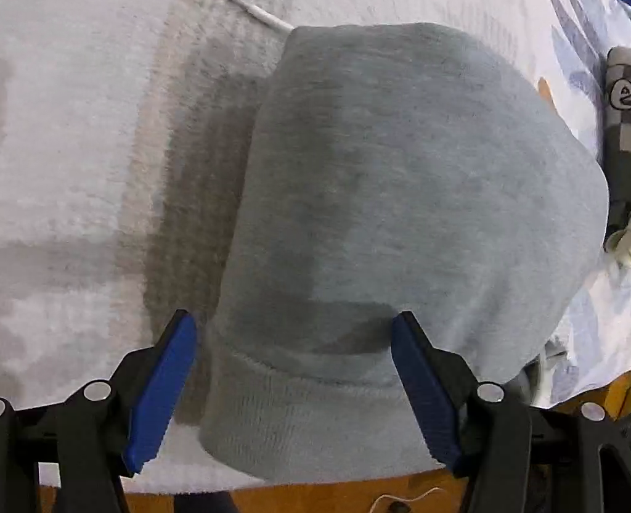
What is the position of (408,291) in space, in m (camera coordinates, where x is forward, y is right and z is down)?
(0.129, 0.033, 0.012)

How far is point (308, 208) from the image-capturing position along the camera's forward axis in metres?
0.12

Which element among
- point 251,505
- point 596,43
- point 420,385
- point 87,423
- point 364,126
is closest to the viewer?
point 87,423

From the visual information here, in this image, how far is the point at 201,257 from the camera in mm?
180

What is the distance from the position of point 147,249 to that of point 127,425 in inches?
4.53

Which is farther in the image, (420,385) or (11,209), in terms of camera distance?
(11,209)

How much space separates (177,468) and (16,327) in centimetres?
12.2

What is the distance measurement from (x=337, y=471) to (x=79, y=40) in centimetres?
23.5

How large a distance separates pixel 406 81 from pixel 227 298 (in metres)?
0.10

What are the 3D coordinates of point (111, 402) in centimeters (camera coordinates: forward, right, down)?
(6.9, -4.4, 3.3)

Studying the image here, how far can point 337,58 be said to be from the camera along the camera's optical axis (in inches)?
4.69

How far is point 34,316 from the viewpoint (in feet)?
0.46

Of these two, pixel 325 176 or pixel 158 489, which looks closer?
pixel 325 176

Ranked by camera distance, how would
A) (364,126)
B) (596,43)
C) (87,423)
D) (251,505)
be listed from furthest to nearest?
1. (251,505)
2. (596,43)
3. (364,126)
4. (87,423)

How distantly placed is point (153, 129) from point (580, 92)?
51.7 cm

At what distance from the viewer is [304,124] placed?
4.82 inches

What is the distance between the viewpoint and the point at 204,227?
17.9 centimetres

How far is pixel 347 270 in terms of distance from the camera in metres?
0.12

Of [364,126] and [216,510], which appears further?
[216,510]

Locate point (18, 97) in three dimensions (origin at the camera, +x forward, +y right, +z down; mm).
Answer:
(122, -138, -71)

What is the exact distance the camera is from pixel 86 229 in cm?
15.0

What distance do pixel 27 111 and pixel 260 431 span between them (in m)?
0.18

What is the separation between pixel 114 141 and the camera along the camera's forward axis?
0.15m
